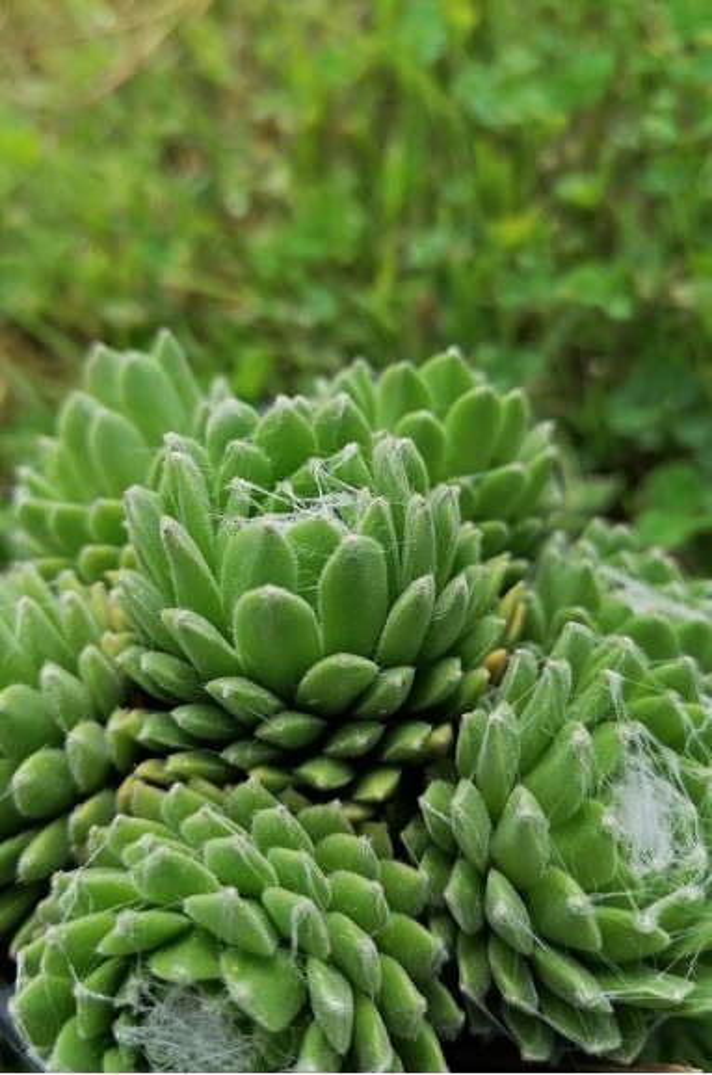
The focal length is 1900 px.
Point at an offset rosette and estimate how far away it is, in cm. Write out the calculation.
Pixel: (233, 945)
Edge pixels: (32, 942), (441, 949)
Size in the image = √((441 - 32)² + (949 - 942)²) = 409 px
Physical size ≈ 3.8 cm
Depth = focal length × physical size / size in the image = 1900 × 3.8 / 409 = 17.7 cm
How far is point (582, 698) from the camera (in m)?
0.192
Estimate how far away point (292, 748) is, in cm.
19.1
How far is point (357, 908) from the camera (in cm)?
18.0
